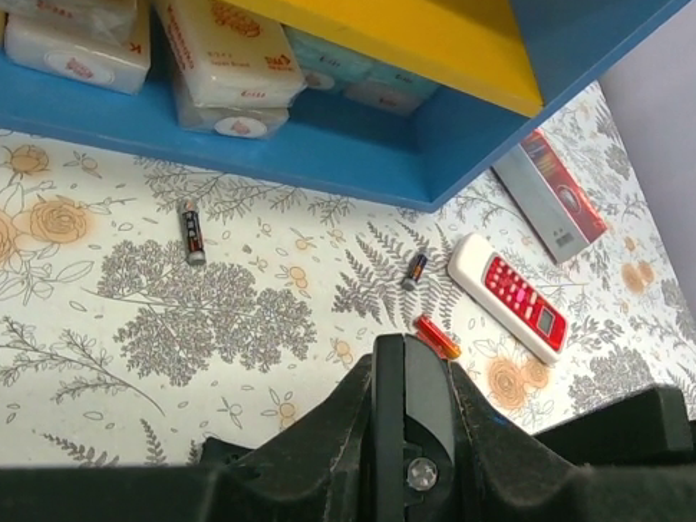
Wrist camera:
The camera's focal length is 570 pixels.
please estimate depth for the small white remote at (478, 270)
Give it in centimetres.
The depth is 47.4 cm.
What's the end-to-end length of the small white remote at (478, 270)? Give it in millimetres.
Around 130 mm long.
